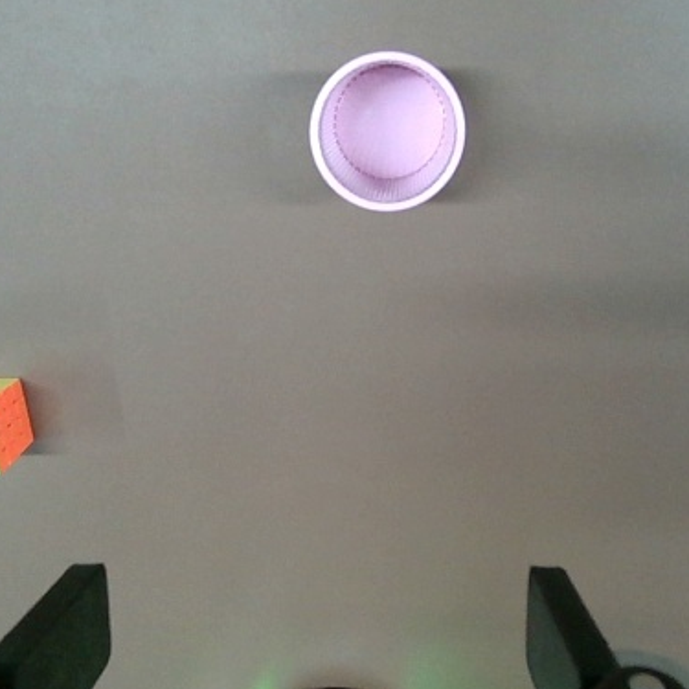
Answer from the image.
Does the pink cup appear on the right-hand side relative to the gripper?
Yes
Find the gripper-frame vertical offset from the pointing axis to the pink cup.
190 millimetres up
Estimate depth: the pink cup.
Approx. 492 millimetres
